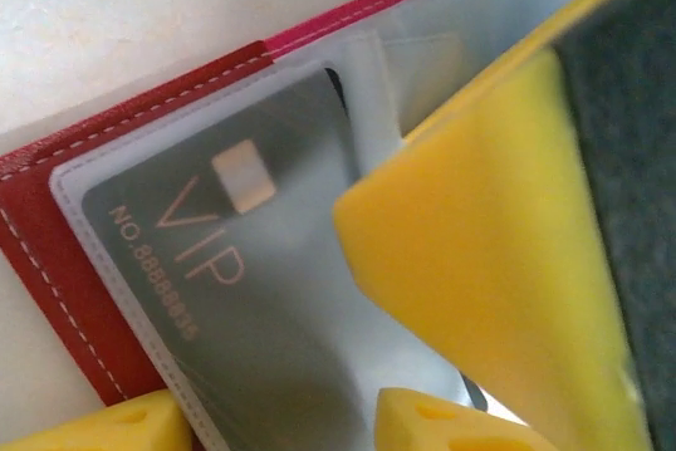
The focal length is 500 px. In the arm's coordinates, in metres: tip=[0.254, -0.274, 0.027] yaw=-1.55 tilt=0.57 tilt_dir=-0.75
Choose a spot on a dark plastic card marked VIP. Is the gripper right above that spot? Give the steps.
Dark plastic card marked VIP: pixel (202, 222)
Spot straight below the gripper: (276, 407)
Error right in the image ≈ -0.013 m
Error up in the image ≈ 0.036 m
Image right, in the arm's axes = (cos(yaw), sin(yaw)) = (cos(-1.55), sin(-1.55)) = (0.021, -1.000)
Image up, in the arm's axes = (-sin(yaw), cos(yaw)) = (1.000, 0.021)
Move = error right * image right + error up * image up = -0.013 * (0.021, -1.000) + 0.036 * (1.000, 0.021) = (0.036, 0.014) m
Target = tip + move = (0.254, -0.274) + (0.036, 0.014) = (0.290, -0.260) m
Length of the move = sqrt(0.036^2 + 0.014^2) = 0.039 m
Lined up (within 0.02 m)? 0.039 >= 0.02, so no
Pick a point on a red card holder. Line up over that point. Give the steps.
Red card holder: pixel (10, 192)
Spot straight below the gripper: (276, 407)
Error right in the image ≈ -0.044 m
Error up in the image ≈ 0.042 m
Image right, in the arm's axes = (cos(yaw), sin(yaw)) = (cos(-1.55), sin(-1.55)) = (0.021, -1.000)
Image up, in the arm's axes = (-sin(yaw), cos(yaw)) = (1.000, 0.021)
Move = error right * image right + error up * image up = -0.044 * (0.021, -1.000) + 0.042 * (1.000, 0.021) = (0.041, 0.045) m
Target = tip + move = (0.254, -0.274) + (0.041, 0.045) = (0.295, -0.229) m
Length of the move = sqrt(0.041^2 + 0.045^2) = 0.061 m
Lined up to begin with (within 0.02 m)? 0.061 >= 0.02, so no
